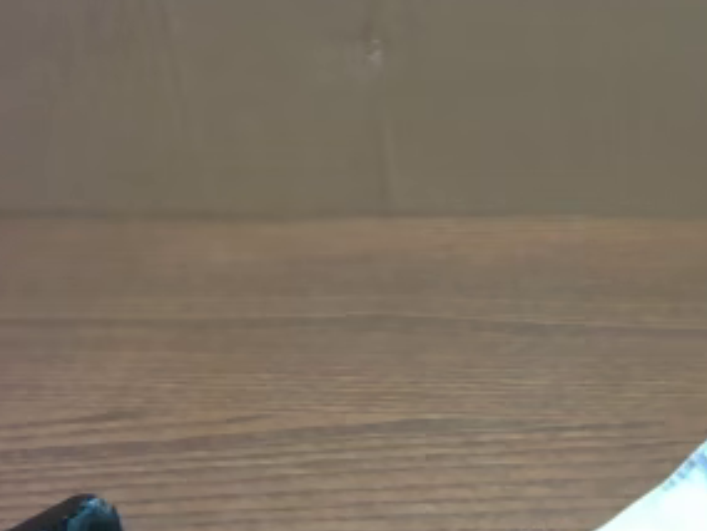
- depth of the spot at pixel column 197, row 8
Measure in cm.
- About 60.6 centimetres
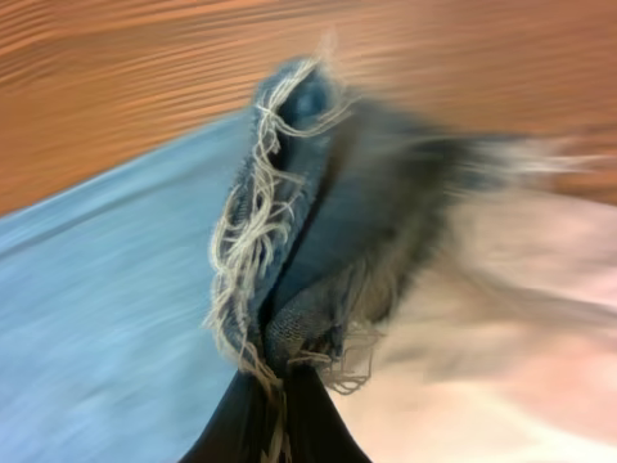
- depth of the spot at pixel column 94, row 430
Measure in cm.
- About 24.6 centimetres
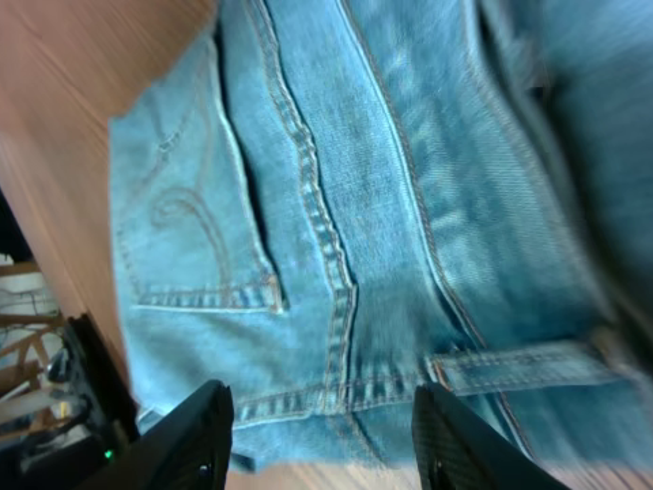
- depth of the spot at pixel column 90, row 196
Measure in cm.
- About 41.6 centimetres
